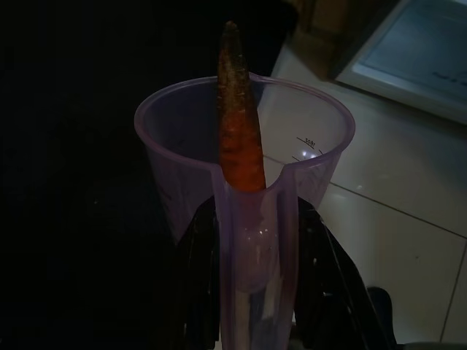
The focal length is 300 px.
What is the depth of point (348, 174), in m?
0.680
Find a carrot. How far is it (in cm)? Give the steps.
Position in the image: (241, 149)
Edges: (218, 109), (255, 105)
Span in the image = √((255 − 218)² + (109 − 105)²) = 37 px
Actual span ≈ 1.5 cm
Depth = focal length × actual span / span in the image = 300 × 1.5 / 37 = 12.2 cm
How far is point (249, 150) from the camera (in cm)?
11.3
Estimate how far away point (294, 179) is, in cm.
9.0
